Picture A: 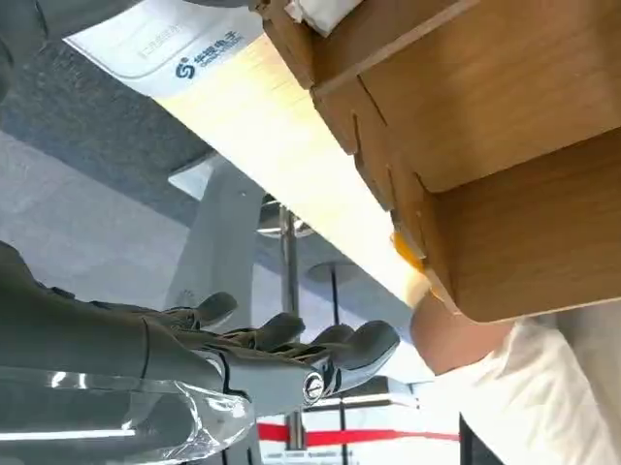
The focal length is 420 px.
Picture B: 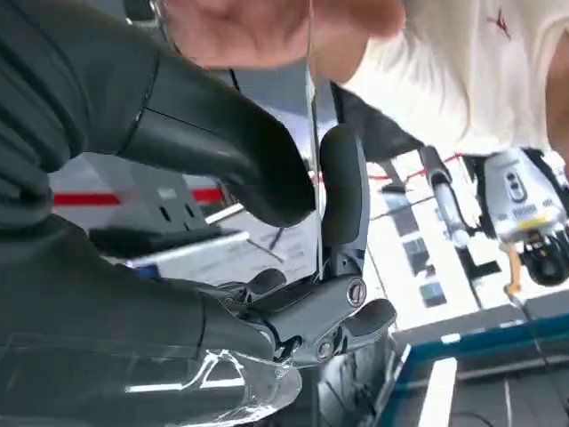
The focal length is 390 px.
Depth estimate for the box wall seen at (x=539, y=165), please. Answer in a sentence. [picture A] The distance from the camera to the box wall seen at (x=539, y=165) is 0.179 meters.
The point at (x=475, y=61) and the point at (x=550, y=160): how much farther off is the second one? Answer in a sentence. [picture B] Along the viewing axis, the point at (x=550, y=160) lies beyond the point at (x=475, y=61) by 0.960 meters.
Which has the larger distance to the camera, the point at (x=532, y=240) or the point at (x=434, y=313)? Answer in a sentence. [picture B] Between the point at (x=532, y=240) and the point at (x=434, y=313), the one lying at greater depth is the point at (x=434, y=313).
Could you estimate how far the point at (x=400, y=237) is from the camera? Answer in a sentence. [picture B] The picture puts the point at (x=400, y=237) at a depth of 4.526 meters.
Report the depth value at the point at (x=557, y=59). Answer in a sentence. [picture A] From the lens, the point at (x=557, y=59) is about 0.151 meters away.
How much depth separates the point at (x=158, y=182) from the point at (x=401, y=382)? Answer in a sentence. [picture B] Measured from the camera, the point at (x=401, y=382) sits behind the point at (x=158, y=182) by 2.522 meters.
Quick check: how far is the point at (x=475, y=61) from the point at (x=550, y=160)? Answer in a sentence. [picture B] The point at (x=550, y=160) lies at a distance from the point at (x=475, y=61) of about 1.270 meters.
